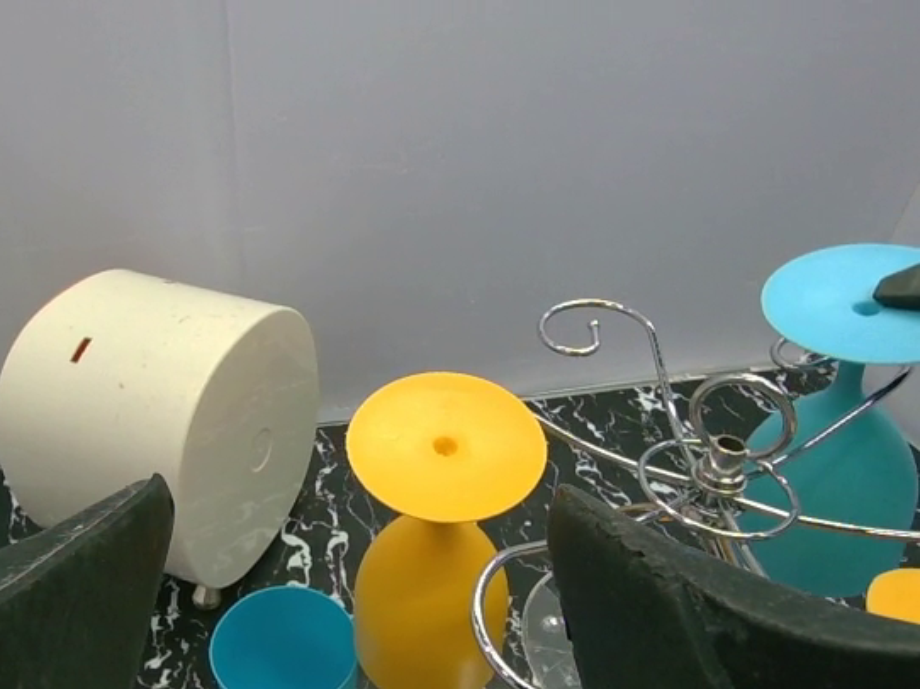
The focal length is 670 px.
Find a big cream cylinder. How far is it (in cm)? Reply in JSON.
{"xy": [158, 416], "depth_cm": 45.0}
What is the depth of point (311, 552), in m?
0.639
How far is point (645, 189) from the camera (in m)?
0.726
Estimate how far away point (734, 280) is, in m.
0.817
